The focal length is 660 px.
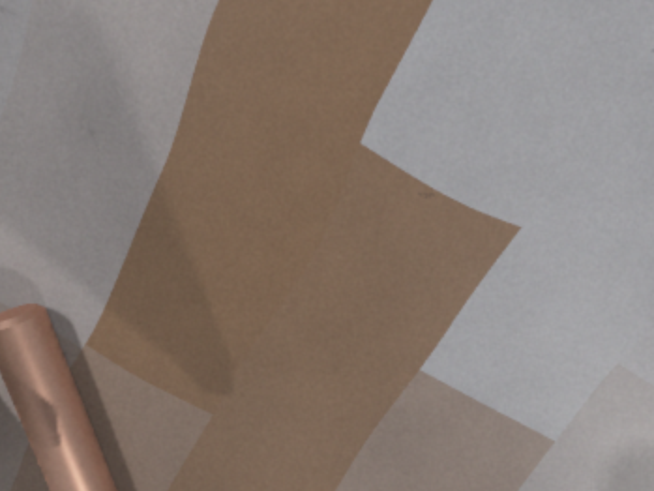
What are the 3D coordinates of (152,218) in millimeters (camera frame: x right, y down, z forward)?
(-33, -5, 125)

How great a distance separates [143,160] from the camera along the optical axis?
12.2 centimetres

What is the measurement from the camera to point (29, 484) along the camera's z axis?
140 millimetres

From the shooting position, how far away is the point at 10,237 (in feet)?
0.414

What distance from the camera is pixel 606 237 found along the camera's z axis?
0.405 ft

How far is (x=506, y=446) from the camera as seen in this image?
13.5 cm

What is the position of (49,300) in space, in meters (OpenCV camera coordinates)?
(-0.056, 0.011, 0.129)

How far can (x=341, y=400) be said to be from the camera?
13.3 centimetres

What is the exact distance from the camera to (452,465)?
0.446 ft

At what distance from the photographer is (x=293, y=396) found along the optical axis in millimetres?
133

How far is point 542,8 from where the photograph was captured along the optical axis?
4.50 inches
